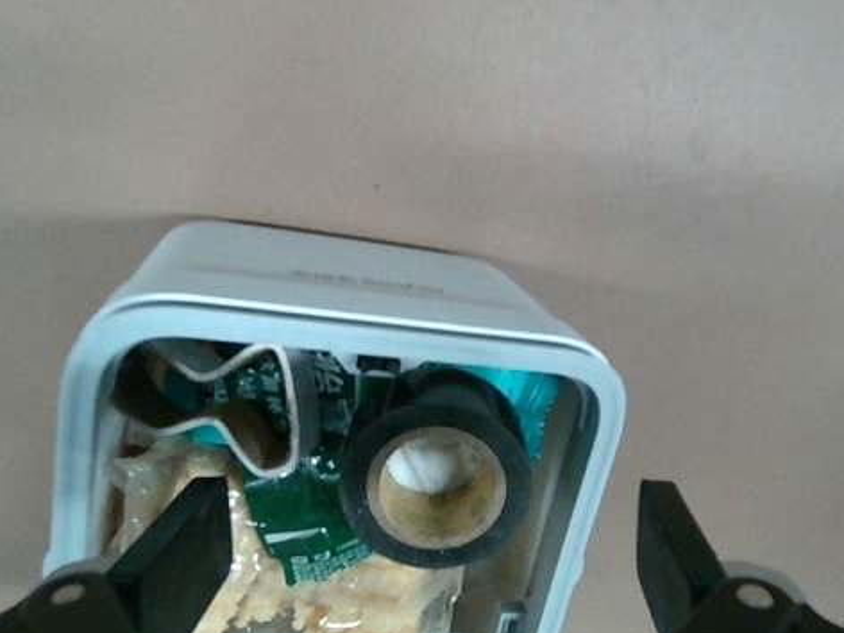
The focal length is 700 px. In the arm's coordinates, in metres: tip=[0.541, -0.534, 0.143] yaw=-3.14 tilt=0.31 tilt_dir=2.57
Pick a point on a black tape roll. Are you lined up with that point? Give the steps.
Black tape roll: pixel (442, 415)
Spot straight below the gripper: (411, 457)
Gap right in the picture ≈ 0.007 m
Gap up in the picture ≈ 0.017 m
Picture right, in the arm's axes = (cos(yaw), sin(yaw)) = (cos(-3.14), sin(-3.14)) = (-1.000, -0.002)
Picture up, in the arm's axes = (-sin(yaw), cos(yaw)) = (0.002, -1.000)
Move = gap right × picture right + gap up × picture up = 0.007 × (-1.000, -0.002) + 0.017 × (0.002, -1.000) = (-0.007, -0.017) m
Goal = tip + move = (0.541, -0.534) + (-0.007, -0.017) = (0.534, -0.551) m
Length of the move = √((-0.007)² + (-0.017)²) = 0.018 m
Lined up (within 0.02 m)? 0.018 < 0.02, so yes
